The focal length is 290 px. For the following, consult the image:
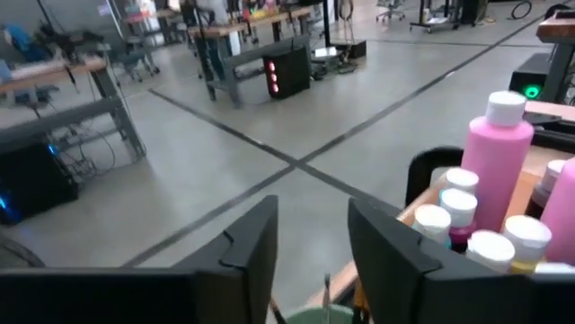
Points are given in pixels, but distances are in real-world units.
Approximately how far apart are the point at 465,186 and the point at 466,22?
5.542 meters

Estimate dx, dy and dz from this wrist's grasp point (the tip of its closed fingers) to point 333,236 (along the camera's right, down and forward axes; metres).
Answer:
(0.211, 0.336, 1.338)

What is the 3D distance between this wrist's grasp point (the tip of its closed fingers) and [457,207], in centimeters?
18.2

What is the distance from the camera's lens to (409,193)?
451 mm

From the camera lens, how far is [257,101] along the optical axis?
10.518 ft

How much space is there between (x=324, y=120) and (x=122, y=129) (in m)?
1.726

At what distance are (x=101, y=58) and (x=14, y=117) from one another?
4.227 ft

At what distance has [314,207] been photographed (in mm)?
1650

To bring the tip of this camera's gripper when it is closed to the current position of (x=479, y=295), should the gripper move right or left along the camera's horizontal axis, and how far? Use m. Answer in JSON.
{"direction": "right", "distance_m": 0.019}

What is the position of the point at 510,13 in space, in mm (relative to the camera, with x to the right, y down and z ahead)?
(3555, -2430, 4618)

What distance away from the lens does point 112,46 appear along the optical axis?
4578mm

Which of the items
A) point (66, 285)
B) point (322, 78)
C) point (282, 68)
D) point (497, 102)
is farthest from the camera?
point (322, 78)

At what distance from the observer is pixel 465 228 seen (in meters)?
0.244

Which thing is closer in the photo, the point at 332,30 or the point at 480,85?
the point at 480,85

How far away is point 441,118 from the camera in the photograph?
228.3 cm

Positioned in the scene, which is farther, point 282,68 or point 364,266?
point 282,68

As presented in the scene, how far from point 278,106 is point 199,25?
1081 millimetres

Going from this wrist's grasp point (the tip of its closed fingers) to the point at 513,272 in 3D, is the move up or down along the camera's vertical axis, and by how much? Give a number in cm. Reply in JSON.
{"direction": "down", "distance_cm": 5.8}

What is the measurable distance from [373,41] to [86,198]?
453.0 centimetres

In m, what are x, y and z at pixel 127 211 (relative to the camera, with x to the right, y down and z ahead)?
(-1.047, 0.299, 1.869)

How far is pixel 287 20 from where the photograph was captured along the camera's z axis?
122.69 inches

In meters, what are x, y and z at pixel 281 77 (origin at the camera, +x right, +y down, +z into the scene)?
(-0.078, -0.898, 3.015)

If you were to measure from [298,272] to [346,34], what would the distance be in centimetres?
416.9

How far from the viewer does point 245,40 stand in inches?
133.03

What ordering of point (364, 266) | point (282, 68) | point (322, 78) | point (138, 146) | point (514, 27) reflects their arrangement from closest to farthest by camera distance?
point (364, 266) < point (138, 146) < point (282, 68) < point (322, 78) < point (514, 27)

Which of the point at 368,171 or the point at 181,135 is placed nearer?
the point at 368,171

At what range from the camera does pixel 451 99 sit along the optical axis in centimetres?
252.7
